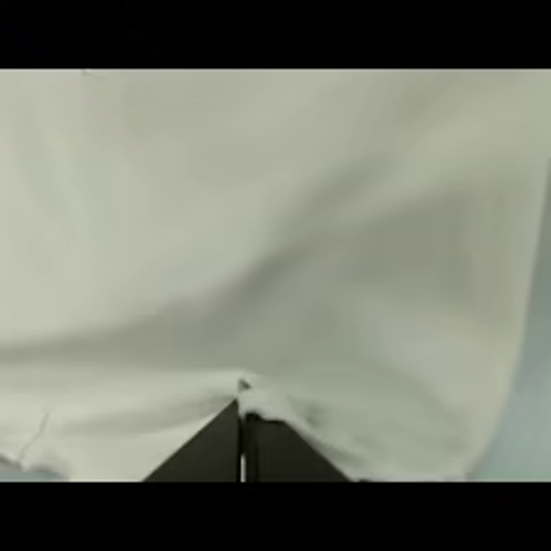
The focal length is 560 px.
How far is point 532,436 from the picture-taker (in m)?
0.185

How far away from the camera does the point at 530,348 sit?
0.583ft

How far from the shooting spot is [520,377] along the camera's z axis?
0.182 meters

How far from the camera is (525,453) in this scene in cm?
18.8

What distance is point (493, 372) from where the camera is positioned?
0.617ft

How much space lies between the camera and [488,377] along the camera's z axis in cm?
18.9
